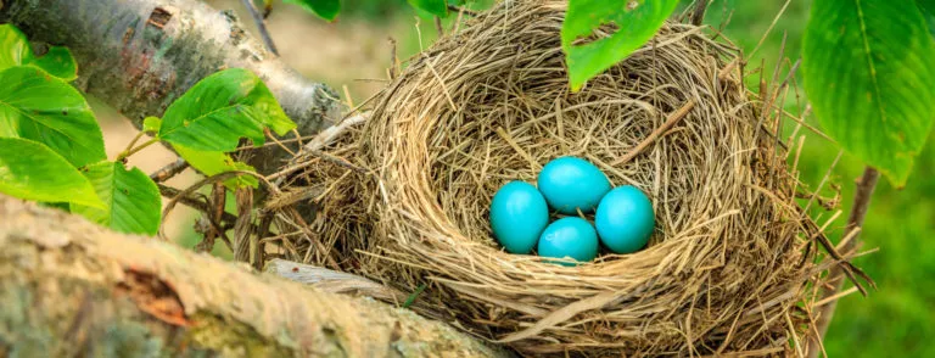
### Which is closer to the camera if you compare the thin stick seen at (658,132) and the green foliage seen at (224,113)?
green foliage

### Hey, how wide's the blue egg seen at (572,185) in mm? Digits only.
24

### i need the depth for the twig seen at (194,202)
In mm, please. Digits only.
466

